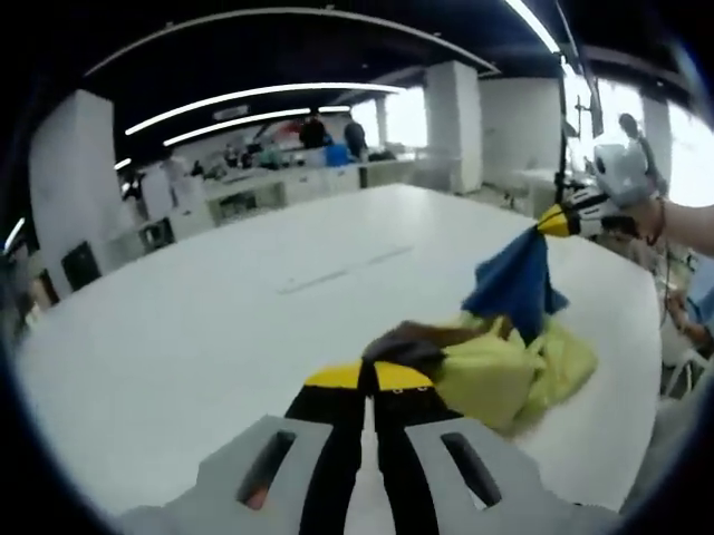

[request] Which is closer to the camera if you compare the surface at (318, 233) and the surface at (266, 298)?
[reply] the surface at (266, 298)
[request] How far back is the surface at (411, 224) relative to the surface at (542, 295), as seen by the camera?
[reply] around 39.8 cm
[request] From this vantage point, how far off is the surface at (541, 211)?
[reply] around 168.0 cm
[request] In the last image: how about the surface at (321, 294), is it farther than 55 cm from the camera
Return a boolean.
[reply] false
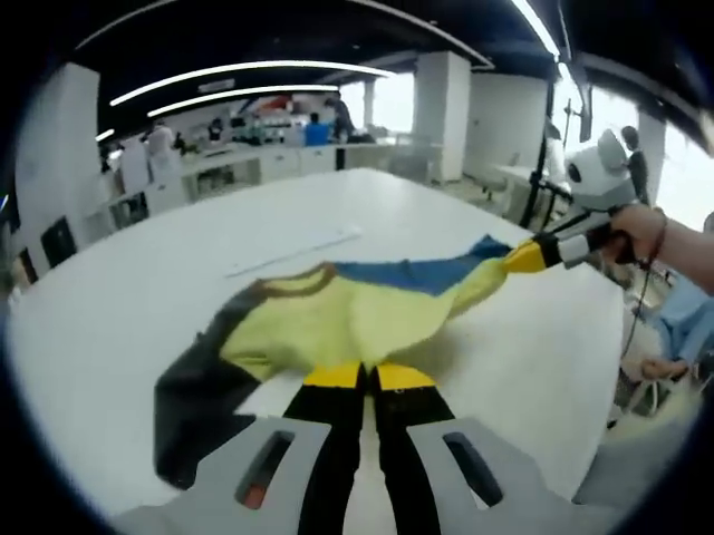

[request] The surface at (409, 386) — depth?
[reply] around 8.4 cm
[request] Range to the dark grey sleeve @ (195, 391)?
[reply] around 17.9 cm
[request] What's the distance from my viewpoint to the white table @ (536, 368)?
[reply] around 22.8 cm
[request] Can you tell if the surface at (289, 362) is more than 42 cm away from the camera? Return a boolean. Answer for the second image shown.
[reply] false
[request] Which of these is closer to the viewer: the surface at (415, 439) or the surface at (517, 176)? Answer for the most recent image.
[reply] the surface at (415, 439)
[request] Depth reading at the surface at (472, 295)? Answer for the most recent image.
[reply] around 20.7 cm
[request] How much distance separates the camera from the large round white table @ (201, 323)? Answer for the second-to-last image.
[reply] around 31.8 cm
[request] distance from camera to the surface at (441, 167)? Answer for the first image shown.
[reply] around 253.2 cm
